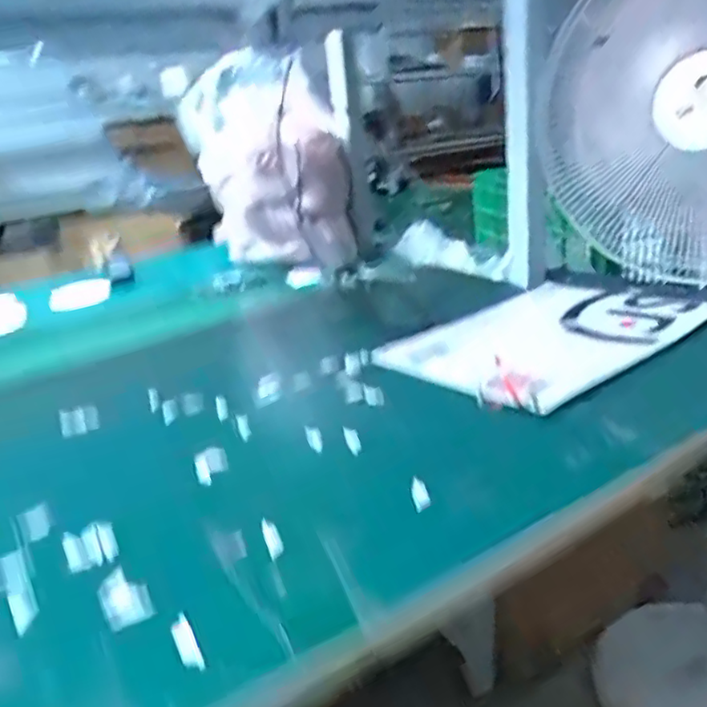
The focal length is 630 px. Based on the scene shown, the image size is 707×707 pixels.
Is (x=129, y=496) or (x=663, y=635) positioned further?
(x=663, y=635)

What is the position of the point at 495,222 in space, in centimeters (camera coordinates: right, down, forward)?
(37.5, -34.5, 166.1)

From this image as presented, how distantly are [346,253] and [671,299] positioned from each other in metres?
0.580

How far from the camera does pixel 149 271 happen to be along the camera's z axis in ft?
3.863

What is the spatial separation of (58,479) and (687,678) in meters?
1.097

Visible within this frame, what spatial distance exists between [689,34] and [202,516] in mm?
778

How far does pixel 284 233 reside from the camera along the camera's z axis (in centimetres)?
113.2

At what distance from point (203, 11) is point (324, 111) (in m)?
0.350

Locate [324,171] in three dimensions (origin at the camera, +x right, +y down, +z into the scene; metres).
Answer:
(-0.052, -0.326, 1.127)

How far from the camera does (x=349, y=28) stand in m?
1.126

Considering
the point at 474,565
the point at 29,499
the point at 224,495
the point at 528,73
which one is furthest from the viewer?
the point at 528,73

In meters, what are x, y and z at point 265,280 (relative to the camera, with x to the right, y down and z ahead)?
(-0.158, -0.131, 1.139)

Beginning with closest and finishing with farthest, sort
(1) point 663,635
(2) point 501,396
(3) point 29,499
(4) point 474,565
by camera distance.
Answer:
(4) point 474,565 < (2) point 501,396 < (3) point 29,499 < (1) point 663,635

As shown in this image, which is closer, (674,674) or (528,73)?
(528,73)

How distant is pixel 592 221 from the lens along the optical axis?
2.691 ft

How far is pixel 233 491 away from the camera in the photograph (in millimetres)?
712

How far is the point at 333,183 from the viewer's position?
118.1 centimetres

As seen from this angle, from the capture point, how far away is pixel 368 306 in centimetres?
100.5

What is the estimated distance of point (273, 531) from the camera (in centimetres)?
42.6

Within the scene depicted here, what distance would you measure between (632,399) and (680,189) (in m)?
0.394

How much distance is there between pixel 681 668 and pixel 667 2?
106.6 cm

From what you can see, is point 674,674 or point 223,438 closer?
point 223,438

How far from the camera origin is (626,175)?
31.41 inches
